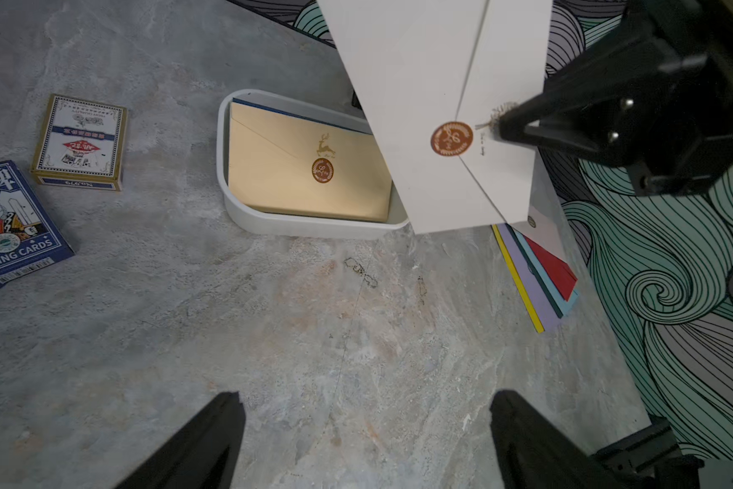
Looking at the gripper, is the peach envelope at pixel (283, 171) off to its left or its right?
Left
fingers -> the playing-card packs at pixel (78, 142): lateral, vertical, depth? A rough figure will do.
Left 11 inches, up 2 inches and forward 9 inches
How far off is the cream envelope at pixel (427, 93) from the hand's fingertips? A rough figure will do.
Around 7 inches
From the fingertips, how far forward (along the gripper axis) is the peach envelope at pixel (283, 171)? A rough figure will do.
Around 11 inches
